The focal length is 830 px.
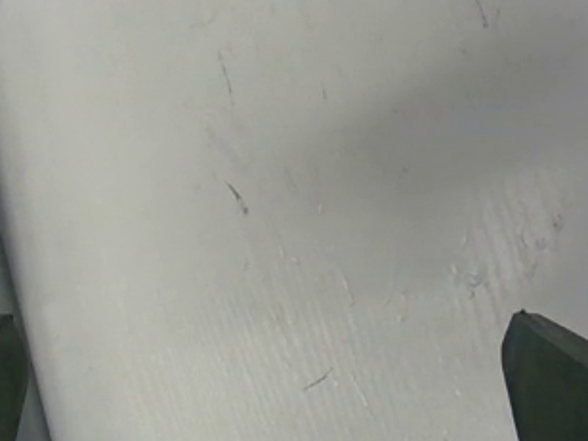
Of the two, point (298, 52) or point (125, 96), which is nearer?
point (298, 52)

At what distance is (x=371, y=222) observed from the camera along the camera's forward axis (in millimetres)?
267

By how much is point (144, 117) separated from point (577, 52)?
148 millimetres

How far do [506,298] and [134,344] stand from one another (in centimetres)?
14.0

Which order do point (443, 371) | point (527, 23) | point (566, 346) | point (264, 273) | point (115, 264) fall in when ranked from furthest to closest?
point (115, 264)
point (264, 273)
point (443, 371)
point (527, 23)
point (566, 346)

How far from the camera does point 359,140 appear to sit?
26.6cm

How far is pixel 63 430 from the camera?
1.085 feet

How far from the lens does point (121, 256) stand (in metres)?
0.309

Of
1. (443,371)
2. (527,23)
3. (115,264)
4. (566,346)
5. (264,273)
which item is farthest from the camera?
(115,264)

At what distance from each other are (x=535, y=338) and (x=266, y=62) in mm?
165

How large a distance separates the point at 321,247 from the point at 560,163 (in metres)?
0.080

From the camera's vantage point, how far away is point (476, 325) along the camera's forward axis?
10.13 inches

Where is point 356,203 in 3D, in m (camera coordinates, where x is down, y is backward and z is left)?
(-0.006, -0.269, -0.020)

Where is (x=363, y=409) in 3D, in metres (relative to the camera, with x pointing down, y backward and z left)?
(0.063, -0.276, -0.023)

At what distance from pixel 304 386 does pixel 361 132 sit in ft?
0.293

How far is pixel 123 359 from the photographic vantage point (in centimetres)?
31.4

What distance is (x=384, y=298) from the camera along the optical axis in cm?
26.9

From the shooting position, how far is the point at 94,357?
32.0 centimetres

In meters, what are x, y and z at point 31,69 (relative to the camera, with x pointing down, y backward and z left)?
(-0.058, -0.315, 0.101)

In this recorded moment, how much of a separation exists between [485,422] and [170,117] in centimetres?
14.8

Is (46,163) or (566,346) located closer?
(566,346)

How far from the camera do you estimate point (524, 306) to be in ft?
0.823

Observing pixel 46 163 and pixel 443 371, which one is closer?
pixel 443 371
